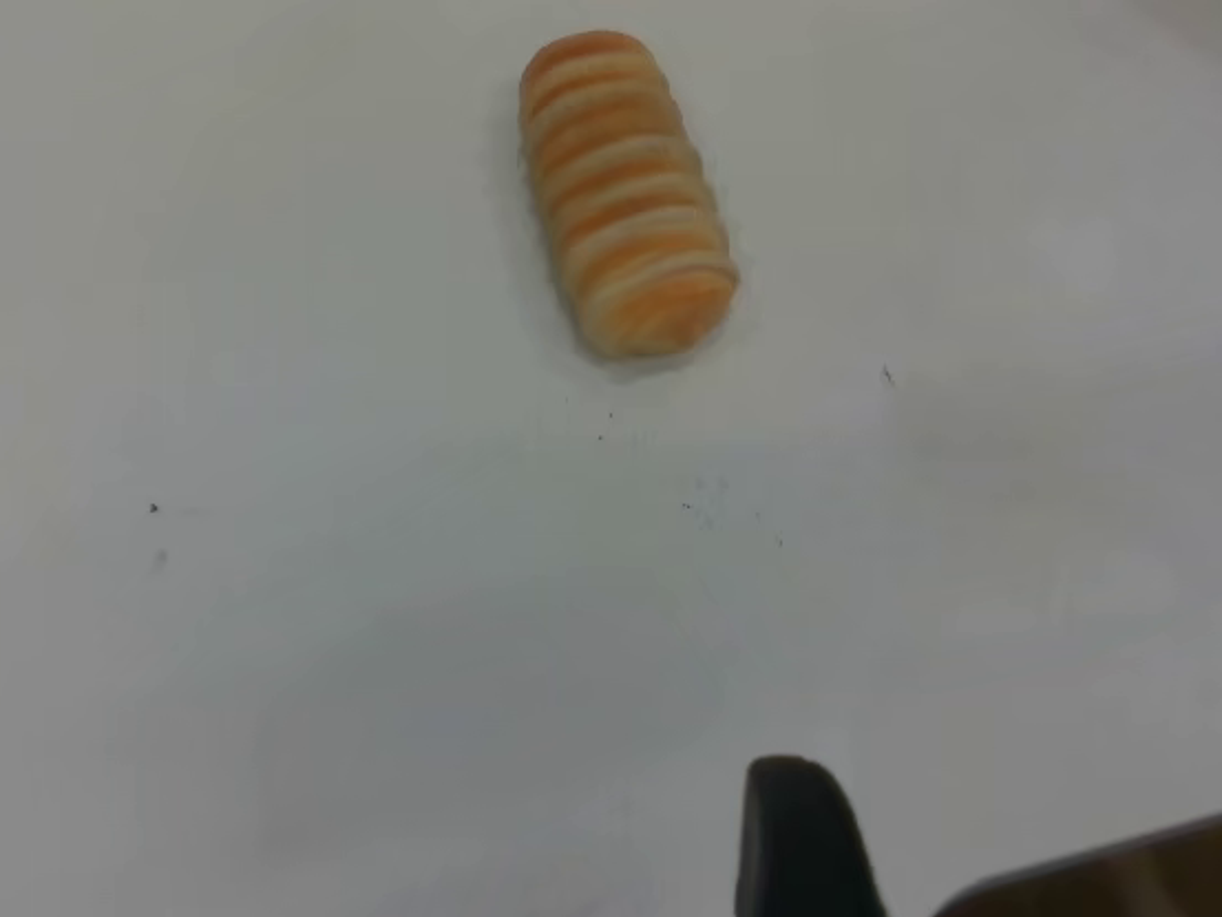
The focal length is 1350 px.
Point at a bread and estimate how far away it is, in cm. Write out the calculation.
Pixel: (637, 237)
Edges: (544, 220), (701, 168)
Span in the image = sqrt((701 - 544)^2 + (220 - 168)^2) = 165 px
True span: about 6.2 cm
Distance from the camera = focal length * true span / span in the image = 1350 * 6.2 / 165 = 50.7 cm
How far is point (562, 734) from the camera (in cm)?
44.6
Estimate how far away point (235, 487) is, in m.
0.499
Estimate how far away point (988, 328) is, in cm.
50.8
